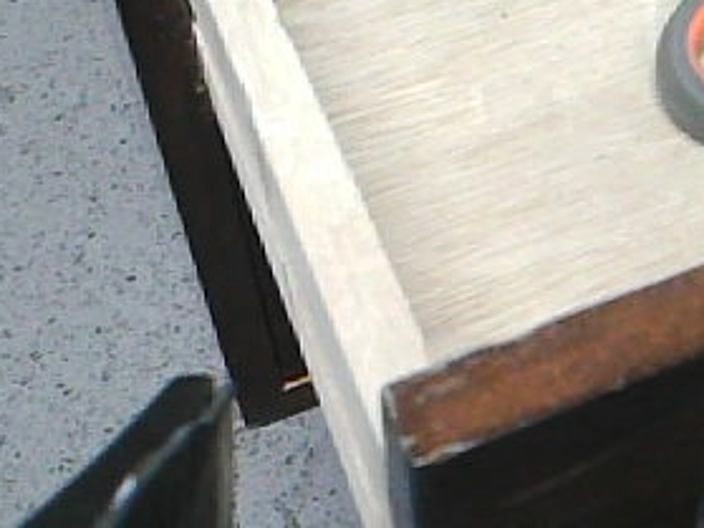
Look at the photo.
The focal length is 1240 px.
**Question:** How far apart are the surface at [140, 208] and the surface at [579, 423] in real space, point to point, in m? A rough figure will do.
**Answer:** 0.29 m

**Question:** How far is the surface at [240, 44] from me, looking through this camera, in m? A rough figure will do.
**Answer:** 0.16 m

**Question:** how far is the surface at [160, 501] from the surface at [624, 488] in real life
Use m. A rough figure will do.
**Answer:** 0.05 m

